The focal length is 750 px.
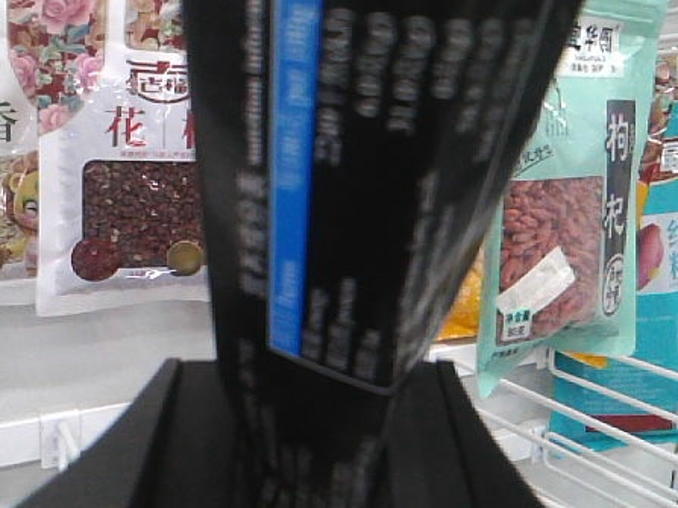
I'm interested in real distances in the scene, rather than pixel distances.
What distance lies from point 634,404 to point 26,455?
0.514 meters

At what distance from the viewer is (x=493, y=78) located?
0.055 meters

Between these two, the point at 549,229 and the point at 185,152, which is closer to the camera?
the point at 549,229

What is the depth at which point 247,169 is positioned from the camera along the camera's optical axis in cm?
6.2

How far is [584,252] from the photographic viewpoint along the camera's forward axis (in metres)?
0.347

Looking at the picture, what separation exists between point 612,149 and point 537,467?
0.514 meters

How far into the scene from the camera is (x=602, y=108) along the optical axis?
347mm

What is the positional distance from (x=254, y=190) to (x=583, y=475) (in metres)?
0.849

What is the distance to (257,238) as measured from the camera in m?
0.065

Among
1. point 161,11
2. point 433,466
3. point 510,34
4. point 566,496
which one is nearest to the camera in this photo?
point 510,34

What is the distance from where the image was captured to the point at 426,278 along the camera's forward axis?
0.211 ft

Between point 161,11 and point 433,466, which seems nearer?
point 433,466

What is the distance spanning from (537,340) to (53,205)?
271 millimetres

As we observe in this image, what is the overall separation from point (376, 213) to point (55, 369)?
518 millimetres

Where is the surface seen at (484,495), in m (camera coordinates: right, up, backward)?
(0.016, -0.027, -0.087)

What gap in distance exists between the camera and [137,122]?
0.430 m

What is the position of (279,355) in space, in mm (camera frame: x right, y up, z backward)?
(-6, -10, -73)

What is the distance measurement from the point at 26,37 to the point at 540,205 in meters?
0.302

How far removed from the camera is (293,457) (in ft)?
0.279

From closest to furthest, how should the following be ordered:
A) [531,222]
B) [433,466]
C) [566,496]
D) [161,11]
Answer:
1. [433,466]
2. [531,222]
3. [161,11]
4. [566,496]

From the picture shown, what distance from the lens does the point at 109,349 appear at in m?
0.546

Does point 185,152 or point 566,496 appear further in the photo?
point 566,496

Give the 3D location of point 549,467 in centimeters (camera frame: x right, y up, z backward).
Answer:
(21.2, -21.6, -78.0)
